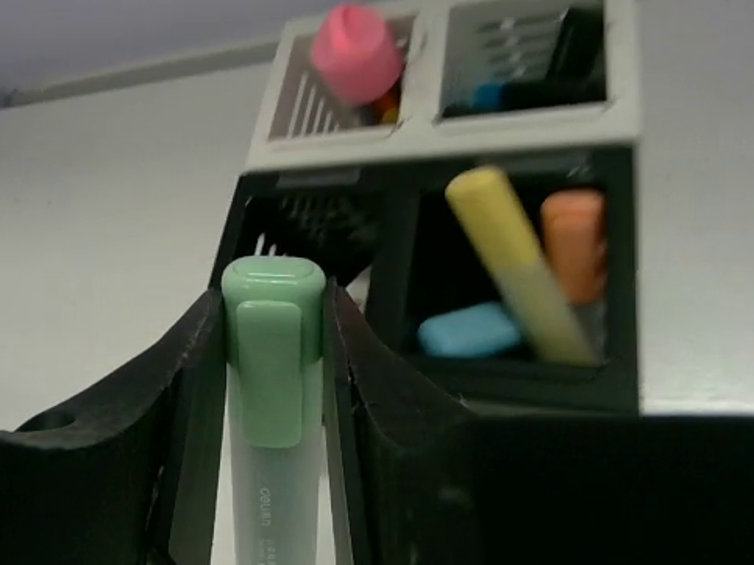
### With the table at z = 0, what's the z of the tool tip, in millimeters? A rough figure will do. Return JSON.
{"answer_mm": 235}

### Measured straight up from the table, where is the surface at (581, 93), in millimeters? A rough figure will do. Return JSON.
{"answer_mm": 119}

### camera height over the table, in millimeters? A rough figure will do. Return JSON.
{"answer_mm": 356}

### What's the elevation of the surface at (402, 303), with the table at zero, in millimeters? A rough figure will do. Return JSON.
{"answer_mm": 127}

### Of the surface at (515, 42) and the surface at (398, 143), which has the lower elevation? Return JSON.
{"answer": "surface at (515, 42)"}

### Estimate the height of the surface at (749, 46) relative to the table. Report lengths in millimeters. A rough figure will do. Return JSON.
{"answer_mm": 0}

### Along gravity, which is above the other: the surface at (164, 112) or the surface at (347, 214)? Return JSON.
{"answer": "surface at (347, 214)"}

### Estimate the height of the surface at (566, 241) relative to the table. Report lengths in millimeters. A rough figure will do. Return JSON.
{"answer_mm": 119}

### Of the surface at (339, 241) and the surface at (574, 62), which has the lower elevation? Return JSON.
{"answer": "surface at (339, 241)"}

